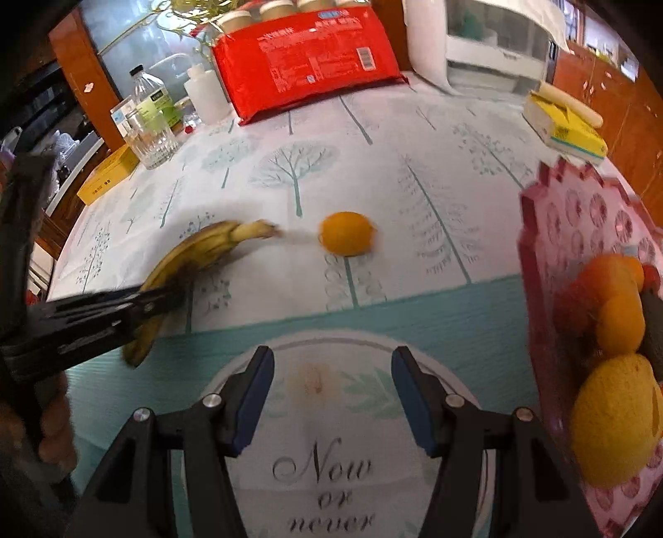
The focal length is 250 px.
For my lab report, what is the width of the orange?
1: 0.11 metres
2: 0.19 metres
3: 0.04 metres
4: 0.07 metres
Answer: 3
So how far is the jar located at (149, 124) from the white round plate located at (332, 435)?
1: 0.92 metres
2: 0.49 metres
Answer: 2
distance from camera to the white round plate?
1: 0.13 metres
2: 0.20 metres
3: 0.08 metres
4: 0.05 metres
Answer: 1
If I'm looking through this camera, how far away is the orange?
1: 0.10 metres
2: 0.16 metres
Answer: 2
